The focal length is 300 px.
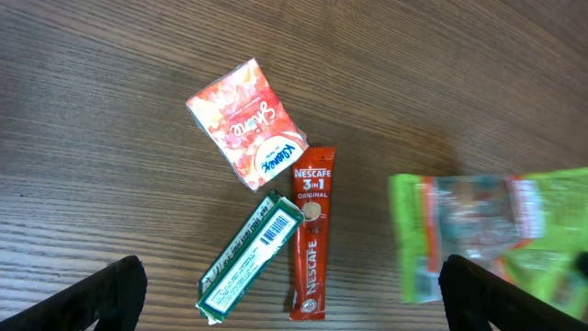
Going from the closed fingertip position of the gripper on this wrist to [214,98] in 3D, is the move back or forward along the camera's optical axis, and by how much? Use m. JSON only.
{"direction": "forward", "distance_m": 0.088}

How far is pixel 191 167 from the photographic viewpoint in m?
0.215

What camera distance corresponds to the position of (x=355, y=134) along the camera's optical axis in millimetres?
254

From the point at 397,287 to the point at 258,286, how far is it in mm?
147

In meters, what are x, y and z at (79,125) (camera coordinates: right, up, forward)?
(-0.137, 0.026, 0.188)

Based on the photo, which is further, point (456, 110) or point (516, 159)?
point (516, 159)

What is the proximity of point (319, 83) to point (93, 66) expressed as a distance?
0.504 ft

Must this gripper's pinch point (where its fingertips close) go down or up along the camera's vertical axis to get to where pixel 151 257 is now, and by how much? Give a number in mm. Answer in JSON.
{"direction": "down", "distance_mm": 34}

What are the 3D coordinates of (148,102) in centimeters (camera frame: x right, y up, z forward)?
(-9.8, 4.2, 19.8)

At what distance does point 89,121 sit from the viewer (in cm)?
18.9

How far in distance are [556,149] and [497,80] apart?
0.432 ft

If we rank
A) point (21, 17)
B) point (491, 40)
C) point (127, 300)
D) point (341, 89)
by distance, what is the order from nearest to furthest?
1. point (127, 300)
2. point (21, 17)
3. point (341, 89)
4. point (491, 40)

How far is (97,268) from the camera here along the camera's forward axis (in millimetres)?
208

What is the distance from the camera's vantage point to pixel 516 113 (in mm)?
312

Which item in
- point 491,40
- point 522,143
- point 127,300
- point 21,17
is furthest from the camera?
point 522,143

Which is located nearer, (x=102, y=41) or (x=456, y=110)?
(x=102, y=41)

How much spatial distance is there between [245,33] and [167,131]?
0.088 metres

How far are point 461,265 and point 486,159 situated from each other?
0.901 feet

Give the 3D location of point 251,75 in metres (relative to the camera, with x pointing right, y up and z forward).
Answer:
(-0.028, 0.057, 0.189)

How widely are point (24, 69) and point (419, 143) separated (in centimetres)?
29.6

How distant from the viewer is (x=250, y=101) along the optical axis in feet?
0.625

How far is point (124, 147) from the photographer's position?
0.199 meters

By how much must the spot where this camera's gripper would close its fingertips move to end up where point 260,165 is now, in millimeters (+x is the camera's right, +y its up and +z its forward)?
(-22, 35, 104)

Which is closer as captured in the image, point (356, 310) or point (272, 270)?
point (272, 270)

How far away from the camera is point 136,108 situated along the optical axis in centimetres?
19.6

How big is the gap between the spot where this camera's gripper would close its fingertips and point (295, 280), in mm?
179

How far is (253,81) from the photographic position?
19.0 cm
